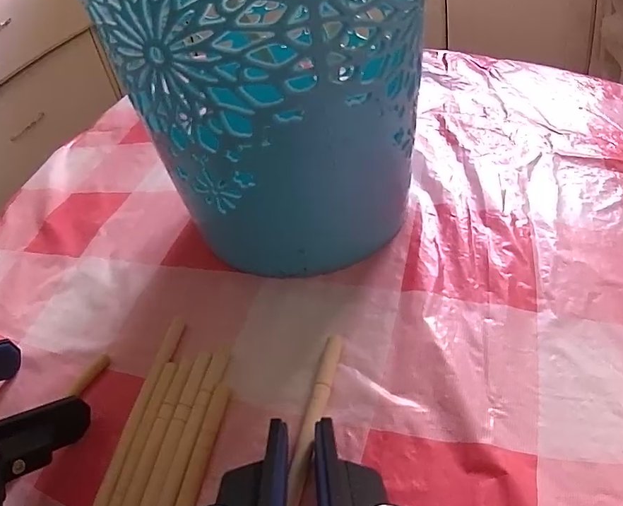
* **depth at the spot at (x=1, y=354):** 15 centimeters
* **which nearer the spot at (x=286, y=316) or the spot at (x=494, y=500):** the spot at (x=494, y=500)
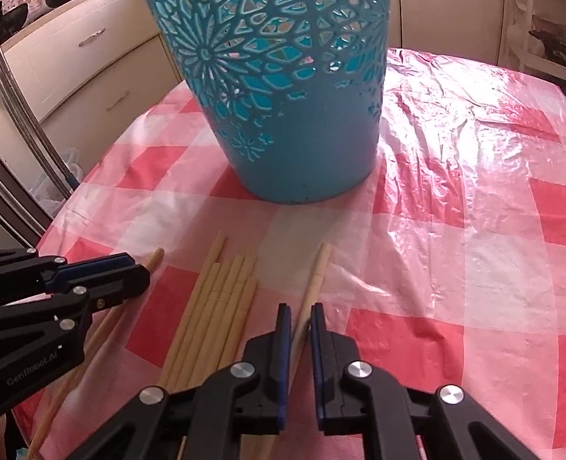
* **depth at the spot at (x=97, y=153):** 105 centimeters
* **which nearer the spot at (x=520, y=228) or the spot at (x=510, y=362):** the spot at (x=510, y=362)
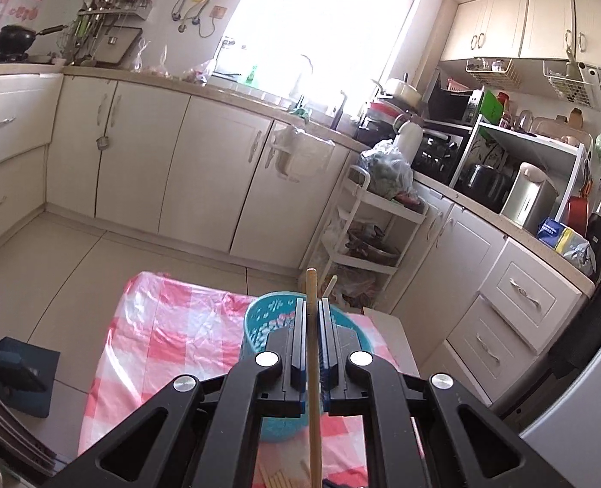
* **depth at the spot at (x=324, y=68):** 144 centimeters
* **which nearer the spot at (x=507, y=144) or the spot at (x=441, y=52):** the spot at (x=507, y=144)
